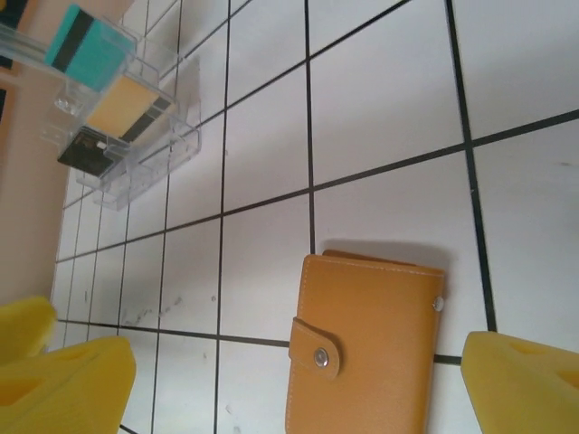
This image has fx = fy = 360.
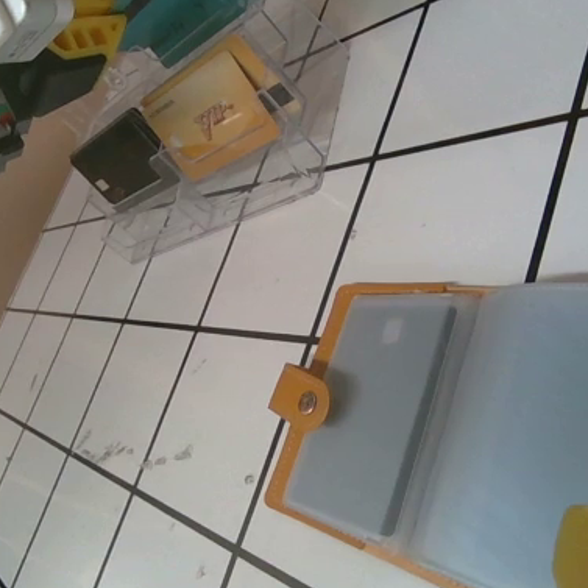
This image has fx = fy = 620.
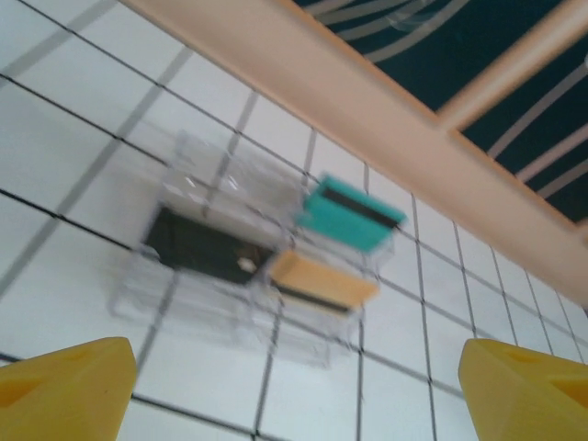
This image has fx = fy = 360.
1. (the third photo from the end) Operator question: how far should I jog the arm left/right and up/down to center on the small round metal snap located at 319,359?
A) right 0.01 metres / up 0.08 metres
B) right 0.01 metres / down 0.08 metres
B
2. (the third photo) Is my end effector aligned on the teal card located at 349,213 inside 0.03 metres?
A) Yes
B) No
B
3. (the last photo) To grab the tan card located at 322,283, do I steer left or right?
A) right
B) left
A
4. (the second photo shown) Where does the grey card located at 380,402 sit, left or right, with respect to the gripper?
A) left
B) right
B
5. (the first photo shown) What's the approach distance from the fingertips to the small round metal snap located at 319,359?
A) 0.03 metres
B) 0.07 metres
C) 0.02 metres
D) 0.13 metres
B
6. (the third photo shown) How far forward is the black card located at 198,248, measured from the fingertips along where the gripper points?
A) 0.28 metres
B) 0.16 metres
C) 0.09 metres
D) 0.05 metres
B
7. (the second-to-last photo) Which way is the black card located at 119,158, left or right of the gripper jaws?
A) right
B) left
B
